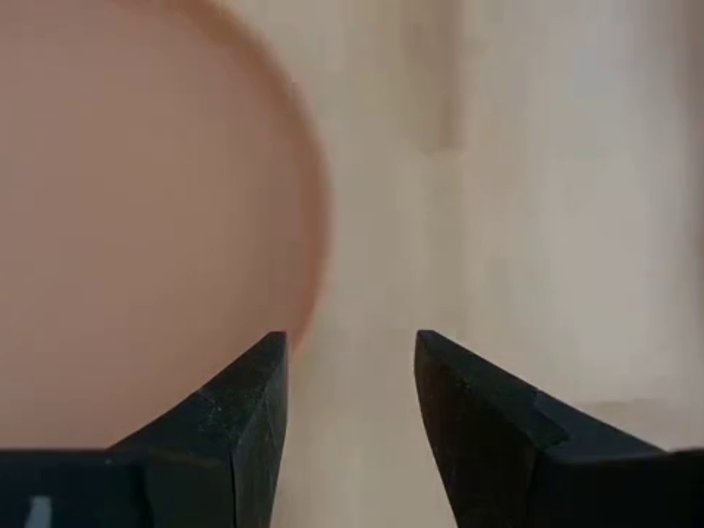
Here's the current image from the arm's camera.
**Depth of point (563, 279) minus depth of point (28, 217) (millimeters)? Reply in plain English.**
Roughly 47 mm farther from the camera.

**Need to know the nearer one: point (99, 191) or point (676, 389). Reply in plain English.**
It looks like point (99, 191) is nearer.

**Check whether the distance from the camera to point (206, 30) exceeds 130 mm.**
yes

